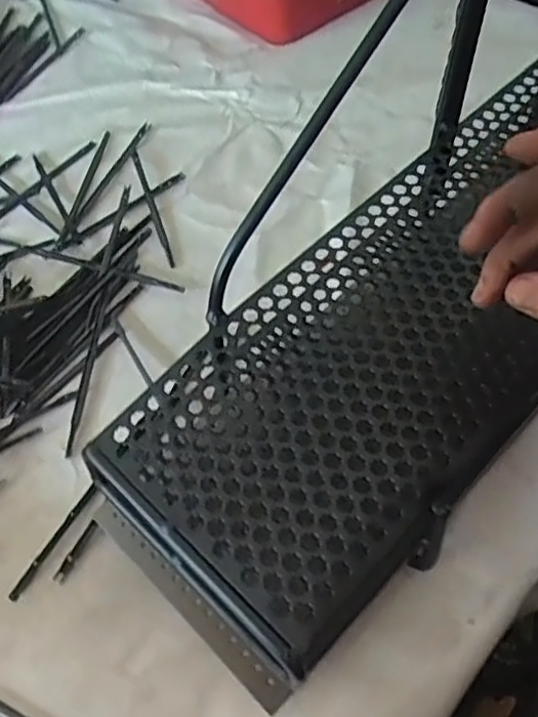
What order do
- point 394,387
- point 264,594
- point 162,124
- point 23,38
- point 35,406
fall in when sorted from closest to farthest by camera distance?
point 264,594, point 394,387, point 35,406, point 162,124, point 23,38

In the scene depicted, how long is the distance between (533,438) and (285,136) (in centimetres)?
32.0

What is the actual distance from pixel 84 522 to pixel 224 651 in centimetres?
11.0

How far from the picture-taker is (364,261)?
39.2 cm

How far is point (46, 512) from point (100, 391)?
0.08 m

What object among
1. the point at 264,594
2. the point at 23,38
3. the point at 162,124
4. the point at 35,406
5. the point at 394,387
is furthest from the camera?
the point at 23,38

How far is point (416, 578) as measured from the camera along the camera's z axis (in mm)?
373

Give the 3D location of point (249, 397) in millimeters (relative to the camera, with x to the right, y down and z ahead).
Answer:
(-10, 20, 344)

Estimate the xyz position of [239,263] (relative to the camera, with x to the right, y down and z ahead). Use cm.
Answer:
(-2.3, -7.0, 49.7)

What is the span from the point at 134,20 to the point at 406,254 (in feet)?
1.55

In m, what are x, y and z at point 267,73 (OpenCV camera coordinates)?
(-0.002, -0.256, 0.606)

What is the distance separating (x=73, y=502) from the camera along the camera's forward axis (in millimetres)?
397

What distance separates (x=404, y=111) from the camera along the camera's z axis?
1.932ft

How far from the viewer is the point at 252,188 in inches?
21.04

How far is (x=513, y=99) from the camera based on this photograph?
458 millimetres

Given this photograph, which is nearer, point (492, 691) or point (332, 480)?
point (332, 480)

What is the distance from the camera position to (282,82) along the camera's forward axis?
60.6 centimetres

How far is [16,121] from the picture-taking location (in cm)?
58.9

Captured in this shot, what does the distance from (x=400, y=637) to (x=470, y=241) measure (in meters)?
0.20

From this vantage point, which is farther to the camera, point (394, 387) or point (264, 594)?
point (394, 387)

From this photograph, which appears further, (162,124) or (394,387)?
(162,124)

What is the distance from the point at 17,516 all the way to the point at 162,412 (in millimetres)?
127

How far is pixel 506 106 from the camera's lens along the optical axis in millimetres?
457
